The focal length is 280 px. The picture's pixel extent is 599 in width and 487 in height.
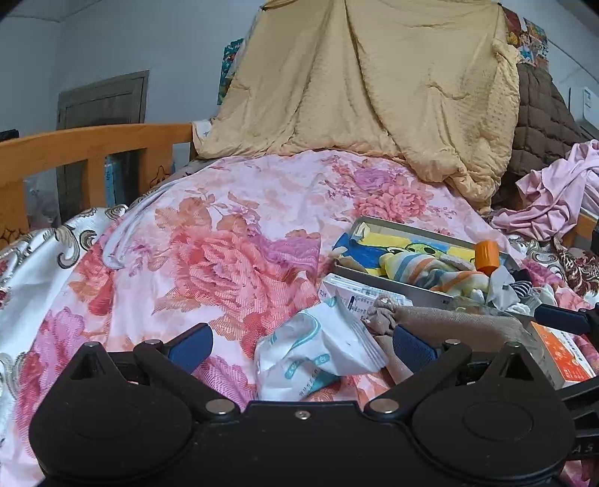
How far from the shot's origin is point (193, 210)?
338 millimetres

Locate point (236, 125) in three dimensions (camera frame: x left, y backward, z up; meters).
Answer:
(0.247, -0.931, 0.488)

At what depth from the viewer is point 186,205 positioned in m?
0.33

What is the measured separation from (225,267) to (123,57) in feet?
5.86

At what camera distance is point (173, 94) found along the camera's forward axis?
3.956 ft

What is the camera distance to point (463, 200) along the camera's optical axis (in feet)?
2.49

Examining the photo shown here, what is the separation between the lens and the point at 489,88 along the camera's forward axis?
2.323 ft

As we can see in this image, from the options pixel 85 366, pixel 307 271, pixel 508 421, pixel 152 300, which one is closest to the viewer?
pixel 508 421

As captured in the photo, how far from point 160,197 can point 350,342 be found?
11.66 inches

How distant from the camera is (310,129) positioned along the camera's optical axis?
33.83 inches

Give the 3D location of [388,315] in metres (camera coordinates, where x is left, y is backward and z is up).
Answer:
(-0.077, -0.239, -0.051)

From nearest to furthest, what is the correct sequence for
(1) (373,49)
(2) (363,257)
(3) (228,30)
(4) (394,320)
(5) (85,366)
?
(5) (85,366), (4) (394,320), (2) (363,257), (1) (373,49), (3) (228,30)

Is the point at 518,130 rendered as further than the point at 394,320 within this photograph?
Yes

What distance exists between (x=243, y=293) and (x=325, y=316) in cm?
11.4

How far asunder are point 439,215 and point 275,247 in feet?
1.72

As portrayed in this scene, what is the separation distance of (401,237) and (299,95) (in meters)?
0.71

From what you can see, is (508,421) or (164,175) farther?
(164,175)

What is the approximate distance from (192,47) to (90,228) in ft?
4.61

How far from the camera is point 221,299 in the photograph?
23.8 centimetres

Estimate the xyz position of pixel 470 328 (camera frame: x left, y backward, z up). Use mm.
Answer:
(-125, -178, -53)

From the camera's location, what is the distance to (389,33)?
0.91 m

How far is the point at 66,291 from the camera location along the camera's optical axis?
0.17 metres

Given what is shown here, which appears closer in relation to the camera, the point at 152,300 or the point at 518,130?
the point at 152,300
